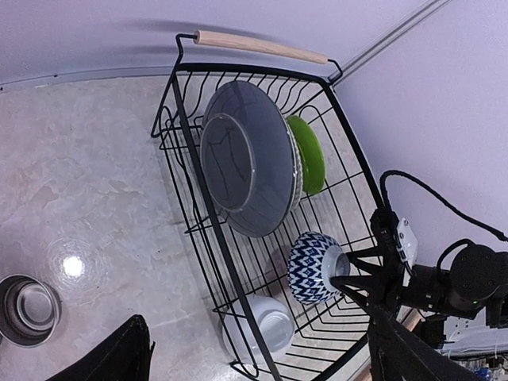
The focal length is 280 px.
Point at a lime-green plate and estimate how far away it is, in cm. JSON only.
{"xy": [313, 159], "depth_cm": 45.1}
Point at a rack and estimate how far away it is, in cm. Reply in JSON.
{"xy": [313, 351], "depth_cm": 45.9}
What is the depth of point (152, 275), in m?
0.363
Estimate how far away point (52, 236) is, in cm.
30.3
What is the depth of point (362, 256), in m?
0.376
